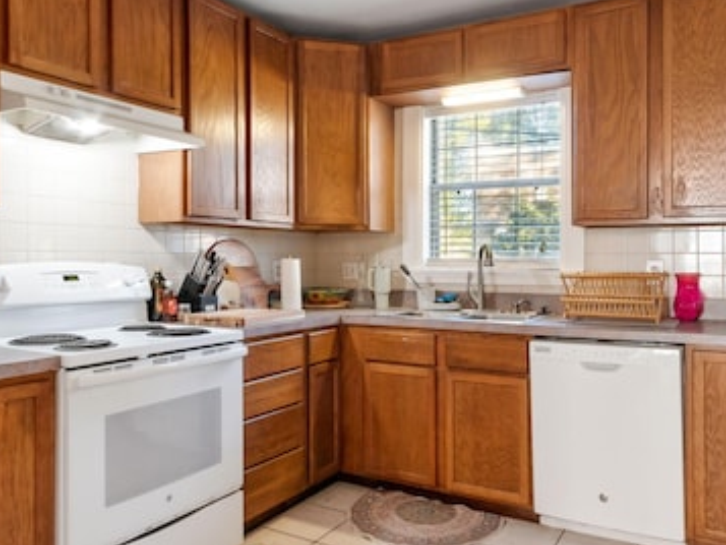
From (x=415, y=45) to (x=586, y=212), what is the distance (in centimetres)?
126

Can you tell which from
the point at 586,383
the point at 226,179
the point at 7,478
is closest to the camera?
the point at 7,478

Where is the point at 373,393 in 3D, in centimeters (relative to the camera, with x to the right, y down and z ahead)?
(6, 60, 302)

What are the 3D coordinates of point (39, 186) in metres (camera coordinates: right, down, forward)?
(-1.26, -0.34, 2.48)

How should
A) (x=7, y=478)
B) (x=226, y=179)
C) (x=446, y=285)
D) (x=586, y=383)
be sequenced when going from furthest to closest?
(x=446, y=285), (x=226, y=179), (x=586, y=383), (x=7, y=478)

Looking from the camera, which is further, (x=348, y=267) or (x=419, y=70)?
(x=348, y=267)

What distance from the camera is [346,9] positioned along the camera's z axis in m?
3.16

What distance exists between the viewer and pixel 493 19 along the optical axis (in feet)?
10.2

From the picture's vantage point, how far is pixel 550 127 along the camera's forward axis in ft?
10.6

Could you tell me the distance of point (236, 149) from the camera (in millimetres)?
2980

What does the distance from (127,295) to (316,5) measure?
1715 millimetres

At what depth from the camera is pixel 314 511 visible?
285 cm

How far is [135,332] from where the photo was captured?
2468 mm

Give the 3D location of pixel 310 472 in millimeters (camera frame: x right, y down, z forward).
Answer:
(-242, 946, 2925)

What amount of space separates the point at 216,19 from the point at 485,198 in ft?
5.46

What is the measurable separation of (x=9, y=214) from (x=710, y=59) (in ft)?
9.47

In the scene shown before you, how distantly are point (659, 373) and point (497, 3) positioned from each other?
1.93 m

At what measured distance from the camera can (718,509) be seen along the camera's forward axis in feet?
7.40

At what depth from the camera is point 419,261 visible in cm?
357

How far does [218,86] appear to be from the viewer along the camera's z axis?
9.42ft

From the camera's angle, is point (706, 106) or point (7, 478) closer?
point (7, 478)

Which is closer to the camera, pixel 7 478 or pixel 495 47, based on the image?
pixel 7 478

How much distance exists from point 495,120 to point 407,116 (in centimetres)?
53
